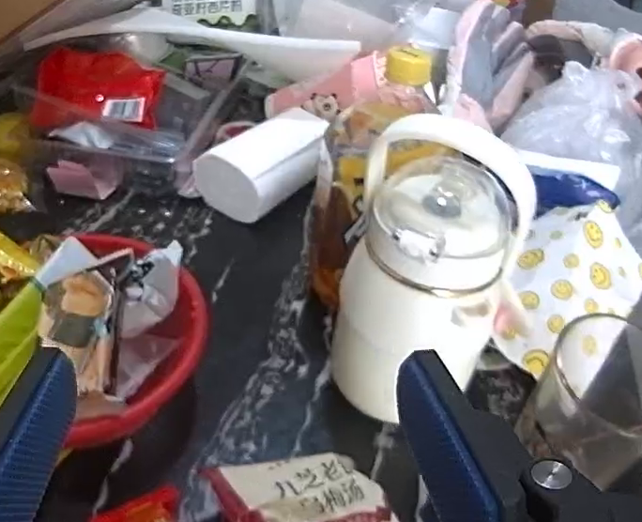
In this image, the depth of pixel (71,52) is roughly 54.6 cm.
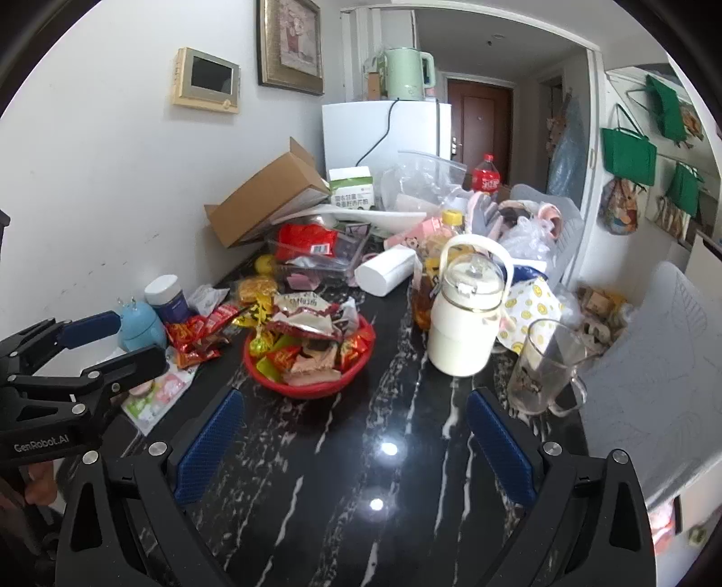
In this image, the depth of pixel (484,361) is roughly 35.8 cm.
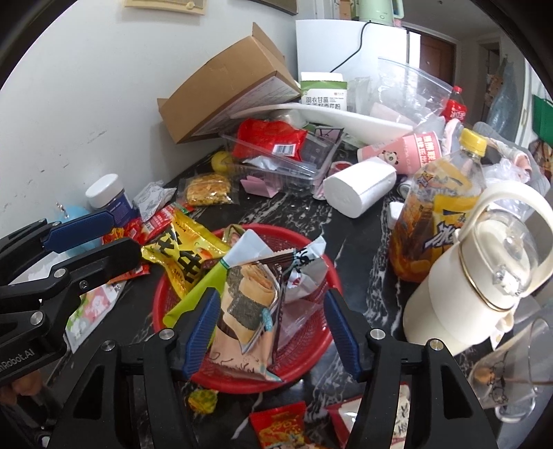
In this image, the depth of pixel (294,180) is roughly 36.1 cm.
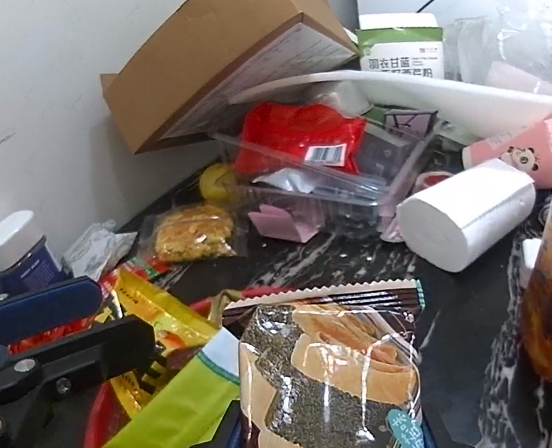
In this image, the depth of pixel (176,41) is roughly 34.8 cm.
